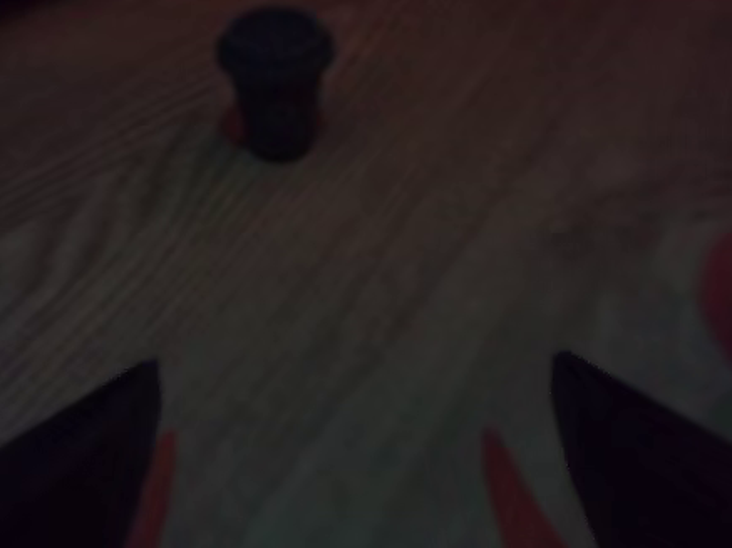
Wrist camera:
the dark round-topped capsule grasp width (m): 0.029
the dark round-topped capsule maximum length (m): 0.047
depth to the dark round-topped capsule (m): 0.220
